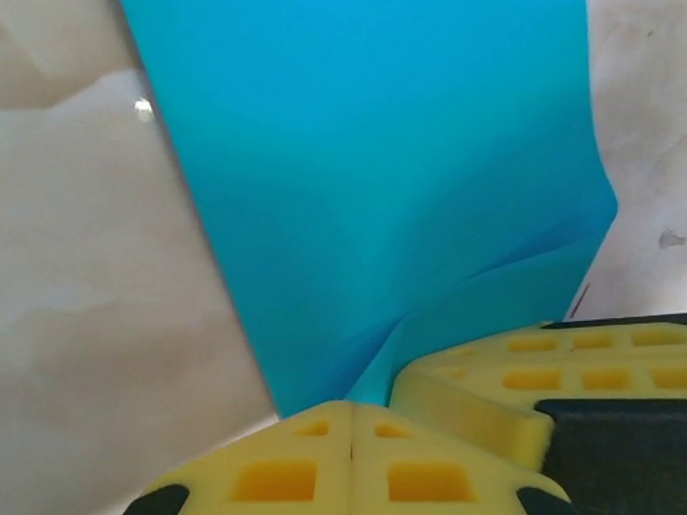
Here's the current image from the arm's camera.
Input: What distance is there between the surface at (443, 465) and the surface at (105, 6)? No need to be exact.
Output: approx 8 cm
Input: What distance is there between the surface at (497, 490) and the surface at (494, 241)? No need to be exact.
Output: approx 6 cm
Input: What distance is there between the surface at (659, 154) and the surface at (244, 483)? No need to be exact.
Output: approx 13 cm
